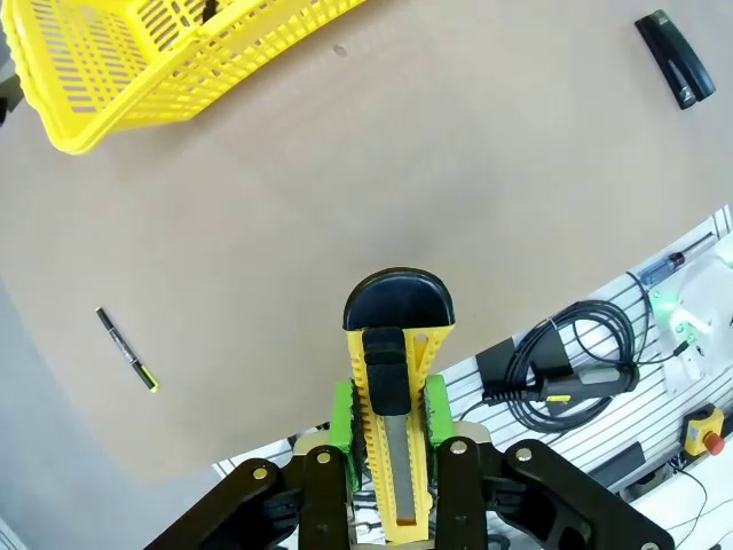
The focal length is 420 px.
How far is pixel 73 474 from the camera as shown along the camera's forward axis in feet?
5.315

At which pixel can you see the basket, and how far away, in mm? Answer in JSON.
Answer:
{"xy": [109, 80], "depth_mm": 302}

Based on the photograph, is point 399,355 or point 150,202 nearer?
point 399,355

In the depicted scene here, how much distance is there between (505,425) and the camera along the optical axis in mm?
629

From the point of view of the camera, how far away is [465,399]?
62.0cm

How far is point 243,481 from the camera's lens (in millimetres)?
94

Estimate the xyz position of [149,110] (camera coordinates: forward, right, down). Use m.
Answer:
(0.289, -0.178, -0.138)

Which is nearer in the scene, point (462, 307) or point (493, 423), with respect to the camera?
point (462, 307)

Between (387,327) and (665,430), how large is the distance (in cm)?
80.8

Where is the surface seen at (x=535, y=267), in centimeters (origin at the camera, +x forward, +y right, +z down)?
(42.1, 18.3, -1.2)

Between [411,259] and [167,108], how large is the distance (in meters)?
0.282

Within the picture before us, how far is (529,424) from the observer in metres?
0.611

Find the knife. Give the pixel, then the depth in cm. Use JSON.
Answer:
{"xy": [389, 345], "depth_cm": 12.6}

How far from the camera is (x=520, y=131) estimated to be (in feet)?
1.273

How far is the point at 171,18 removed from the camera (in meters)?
0.372

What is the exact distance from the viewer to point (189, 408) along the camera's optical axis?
49.2 cm

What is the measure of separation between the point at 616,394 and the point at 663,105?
438 millimetres

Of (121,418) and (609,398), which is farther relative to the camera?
(609,398)

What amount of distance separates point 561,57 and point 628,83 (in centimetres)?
8.8
